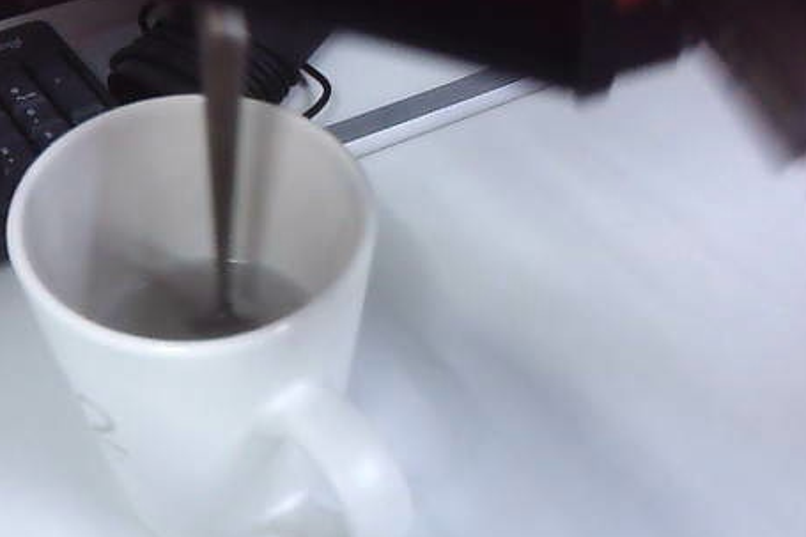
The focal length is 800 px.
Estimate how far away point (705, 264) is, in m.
0.348
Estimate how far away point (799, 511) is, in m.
0.276
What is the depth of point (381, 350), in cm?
31.5
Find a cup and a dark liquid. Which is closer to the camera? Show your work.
Cup: at (234, 442), depth ≈ 19.5 cm
Dark liquid: at (169, 303), depth ≈ 23.3 cm
Depths: 19.5 < 23.3
Closer to the camera: cup
